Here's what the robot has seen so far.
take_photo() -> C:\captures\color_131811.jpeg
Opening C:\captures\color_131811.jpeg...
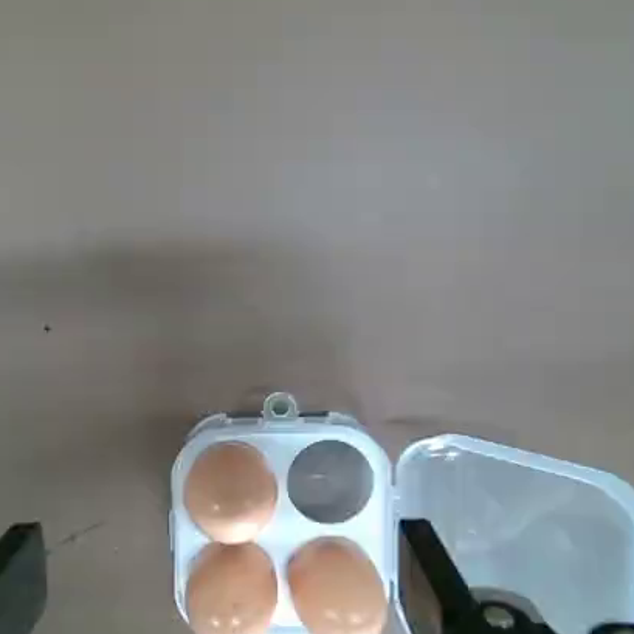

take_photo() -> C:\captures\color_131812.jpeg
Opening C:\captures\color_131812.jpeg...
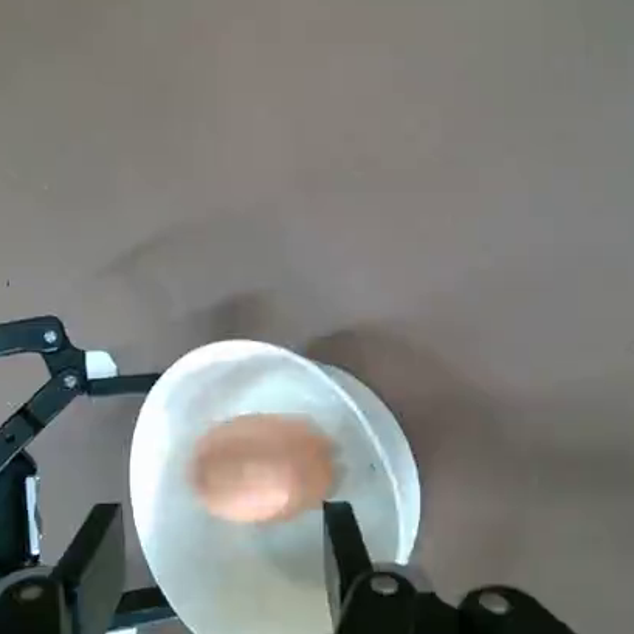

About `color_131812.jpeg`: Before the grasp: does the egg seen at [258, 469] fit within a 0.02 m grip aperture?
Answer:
no
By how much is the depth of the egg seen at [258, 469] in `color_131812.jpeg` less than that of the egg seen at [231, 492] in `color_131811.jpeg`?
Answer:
0.043 m
